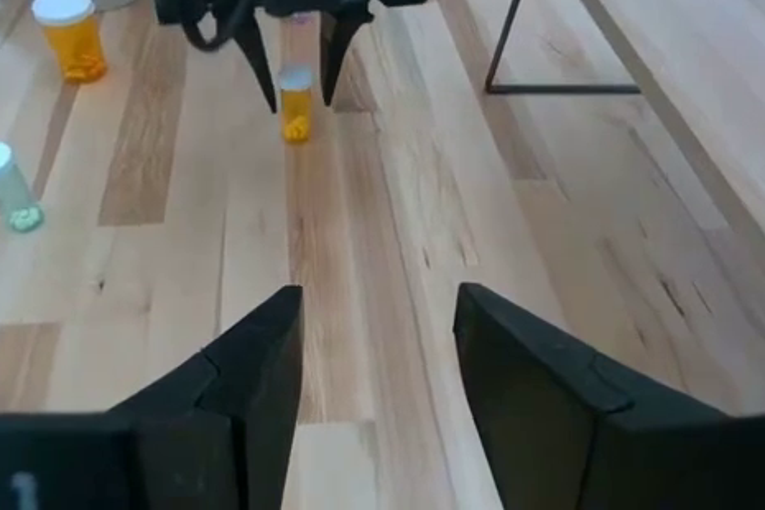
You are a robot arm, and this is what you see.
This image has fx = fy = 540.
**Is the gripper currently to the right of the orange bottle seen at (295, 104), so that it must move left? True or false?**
true

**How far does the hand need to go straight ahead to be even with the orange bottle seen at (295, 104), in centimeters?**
31.4 centimeters

